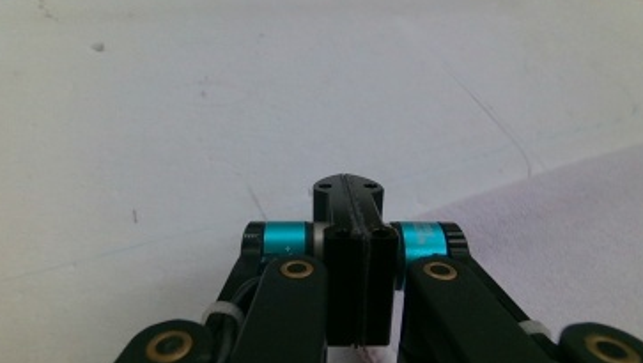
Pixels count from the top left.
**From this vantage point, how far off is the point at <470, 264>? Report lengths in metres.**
0.082 metres, roughly.

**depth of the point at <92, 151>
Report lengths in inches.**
Close to 5.6 inches.

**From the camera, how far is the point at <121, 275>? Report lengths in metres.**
It's 0.116 metres away.

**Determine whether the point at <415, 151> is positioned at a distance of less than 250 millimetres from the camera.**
yes

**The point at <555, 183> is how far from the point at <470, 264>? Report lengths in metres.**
Close to 0.140 metres.

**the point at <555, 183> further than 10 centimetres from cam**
yes

